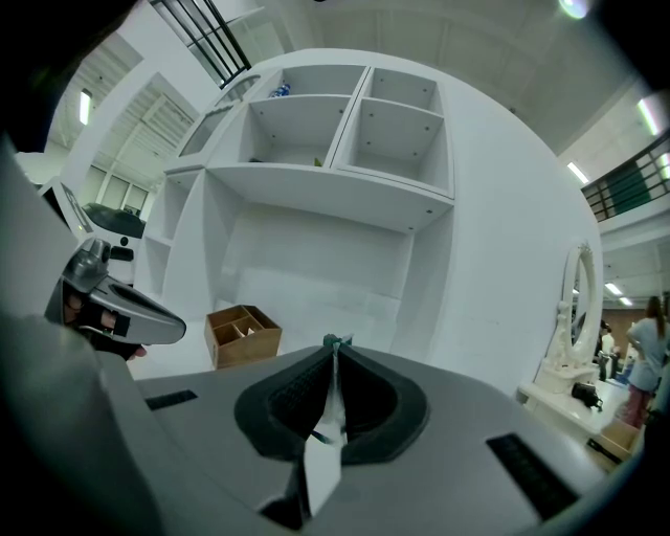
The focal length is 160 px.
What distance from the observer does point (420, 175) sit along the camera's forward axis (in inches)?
19.98

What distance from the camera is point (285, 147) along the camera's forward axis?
601mm

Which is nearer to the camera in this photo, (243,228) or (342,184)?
(342,184)

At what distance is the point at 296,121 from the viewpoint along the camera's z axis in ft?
1.537

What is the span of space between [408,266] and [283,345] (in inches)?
20.57

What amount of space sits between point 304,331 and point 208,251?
1.448ft

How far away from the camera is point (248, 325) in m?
0.410

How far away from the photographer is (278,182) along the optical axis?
397mm

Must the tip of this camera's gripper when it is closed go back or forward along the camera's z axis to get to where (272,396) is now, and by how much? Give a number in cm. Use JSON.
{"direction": "back", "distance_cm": 6.0}

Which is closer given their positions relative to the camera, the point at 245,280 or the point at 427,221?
the point at 427,221

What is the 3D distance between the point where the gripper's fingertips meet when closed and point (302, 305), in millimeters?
447

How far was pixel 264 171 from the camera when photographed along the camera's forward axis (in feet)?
1.142

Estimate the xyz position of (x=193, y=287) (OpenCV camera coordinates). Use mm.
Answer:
(-492, 69, 428)

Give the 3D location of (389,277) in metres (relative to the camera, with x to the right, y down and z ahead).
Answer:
(0.182, 0.037, 0.527)

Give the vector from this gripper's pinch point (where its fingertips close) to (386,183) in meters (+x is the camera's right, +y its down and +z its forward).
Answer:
(0.112, -0.230, 0.196)

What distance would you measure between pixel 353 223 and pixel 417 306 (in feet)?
1.143

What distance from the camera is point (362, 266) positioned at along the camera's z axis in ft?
1.772

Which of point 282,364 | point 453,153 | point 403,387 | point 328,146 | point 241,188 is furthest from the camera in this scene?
point 328,146

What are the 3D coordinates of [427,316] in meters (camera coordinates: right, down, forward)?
(0.197, 0.107, 0.308)

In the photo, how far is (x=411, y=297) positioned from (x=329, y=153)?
43.5 centimetres

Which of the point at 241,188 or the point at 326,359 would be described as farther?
the point at 241,188

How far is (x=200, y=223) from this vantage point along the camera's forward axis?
0.407 metres

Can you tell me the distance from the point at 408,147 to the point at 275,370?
0.706m

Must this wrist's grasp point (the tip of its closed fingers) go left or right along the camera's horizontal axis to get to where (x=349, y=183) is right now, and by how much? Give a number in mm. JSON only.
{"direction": "right", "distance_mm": 35}

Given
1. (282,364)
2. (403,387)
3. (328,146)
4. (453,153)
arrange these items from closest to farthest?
(403,387) → (282,364) → (453,153) → (328,146)

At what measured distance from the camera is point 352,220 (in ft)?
1.830

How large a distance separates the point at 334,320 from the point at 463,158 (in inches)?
23.87
